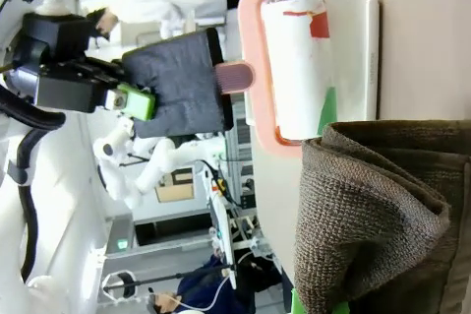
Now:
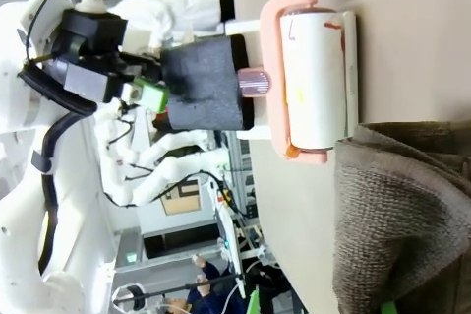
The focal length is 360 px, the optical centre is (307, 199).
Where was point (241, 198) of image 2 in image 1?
[236, 188]
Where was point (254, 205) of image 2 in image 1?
[249, 195]
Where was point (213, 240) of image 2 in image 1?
[206, 230]
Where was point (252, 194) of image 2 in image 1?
[247, 185]
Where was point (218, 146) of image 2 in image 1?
[215, 135]
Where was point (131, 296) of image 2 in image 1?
[121, 283]
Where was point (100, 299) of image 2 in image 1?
[90, 285]
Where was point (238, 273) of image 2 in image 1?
[230, 263]
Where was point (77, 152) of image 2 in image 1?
[71, 136]
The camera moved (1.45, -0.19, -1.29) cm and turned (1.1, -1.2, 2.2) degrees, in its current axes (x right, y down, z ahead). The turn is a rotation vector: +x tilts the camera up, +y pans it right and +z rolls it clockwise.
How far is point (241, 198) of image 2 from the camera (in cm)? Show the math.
In image 1: (236, 188)
Lens distortion: small
With the camera's turn undone = (236, 188) rotated by (-1.1, 1.2, -2.2) degrees = (244, 198)
Parallax in x = 244 - 241 = 3 px, too small to triangulate
Depth: about 212.3 cm
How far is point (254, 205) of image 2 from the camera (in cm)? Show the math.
In image 1: (249, 195)
Lens distortion: small
With the camera's turn undone = (249, 195) rotated by (-1.1, 1.2, -2.2) degrees = (257, 204)
Parallax in x = 257 - 254 = 3 px, too small to triangulate
Depth: about 215.3 cm
